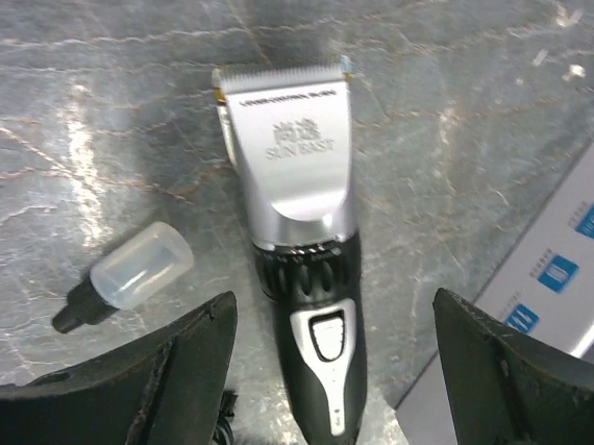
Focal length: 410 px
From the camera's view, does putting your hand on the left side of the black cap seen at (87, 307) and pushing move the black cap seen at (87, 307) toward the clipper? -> Yes.
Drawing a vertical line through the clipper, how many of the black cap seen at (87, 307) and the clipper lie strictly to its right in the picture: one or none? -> None.
